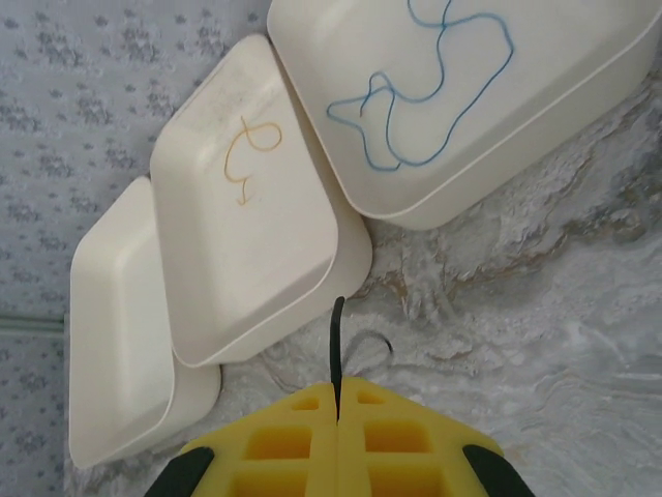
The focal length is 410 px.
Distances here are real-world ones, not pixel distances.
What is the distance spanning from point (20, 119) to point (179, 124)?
19.2 cm

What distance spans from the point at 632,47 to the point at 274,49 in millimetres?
351

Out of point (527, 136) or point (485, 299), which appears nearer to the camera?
point (527, 136)

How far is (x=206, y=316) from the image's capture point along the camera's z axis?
508 millimetres

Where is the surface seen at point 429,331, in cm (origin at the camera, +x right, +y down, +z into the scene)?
(8.6, 7.3, 35.6)

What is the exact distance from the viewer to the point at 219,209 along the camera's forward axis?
1.903ft

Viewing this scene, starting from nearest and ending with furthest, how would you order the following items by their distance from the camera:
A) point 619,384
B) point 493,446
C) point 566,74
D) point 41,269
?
point 493,446 → point 619,384 → point 566,74 → point 41,269

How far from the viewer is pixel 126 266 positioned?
720 millimetres

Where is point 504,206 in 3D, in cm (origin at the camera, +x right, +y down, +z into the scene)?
(14.6, -3.6, 34.1)

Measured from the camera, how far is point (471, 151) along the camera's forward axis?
0.366 meters

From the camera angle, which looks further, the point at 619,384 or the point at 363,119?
the point at 363,119

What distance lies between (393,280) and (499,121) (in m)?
0.172

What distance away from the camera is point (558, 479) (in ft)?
0.907

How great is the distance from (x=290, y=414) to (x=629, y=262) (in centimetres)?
29.8

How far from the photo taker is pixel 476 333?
33.2 cm

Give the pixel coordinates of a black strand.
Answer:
(335,331)

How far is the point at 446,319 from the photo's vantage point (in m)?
0.350

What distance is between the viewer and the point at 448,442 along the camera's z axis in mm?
64
